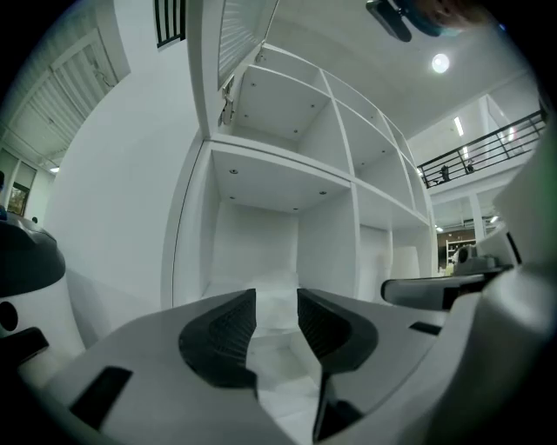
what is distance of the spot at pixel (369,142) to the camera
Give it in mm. Close to 458 mm.
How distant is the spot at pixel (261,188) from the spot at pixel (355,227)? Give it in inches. It's about 8.1 in.
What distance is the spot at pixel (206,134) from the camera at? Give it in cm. Estimated at 15.2 cm.
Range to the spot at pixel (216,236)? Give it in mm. The depth is 367 mm.
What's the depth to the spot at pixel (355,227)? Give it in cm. Roughly 22.7 cm from the viewpoint.
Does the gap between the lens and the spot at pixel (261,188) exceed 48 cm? no
